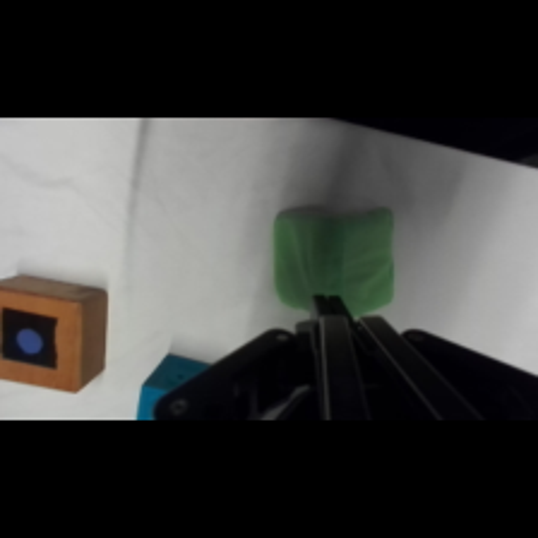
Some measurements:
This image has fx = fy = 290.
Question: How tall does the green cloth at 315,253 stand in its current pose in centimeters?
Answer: about 4 centimetres

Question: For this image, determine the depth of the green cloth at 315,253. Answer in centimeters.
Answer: about 22 centimetres

